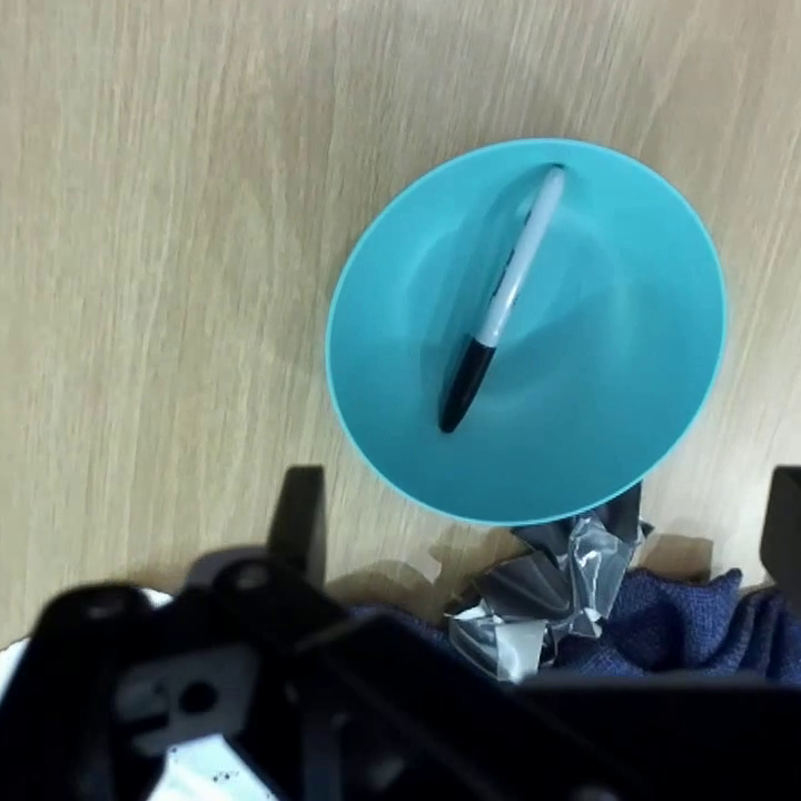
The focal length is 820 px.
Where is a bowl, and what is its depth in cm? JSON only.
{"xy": [628, 368], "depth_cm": 39.4}
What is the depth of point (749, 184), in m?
0.386
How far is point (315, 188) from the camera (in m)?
0.367
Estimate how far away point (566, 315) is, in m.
0.400
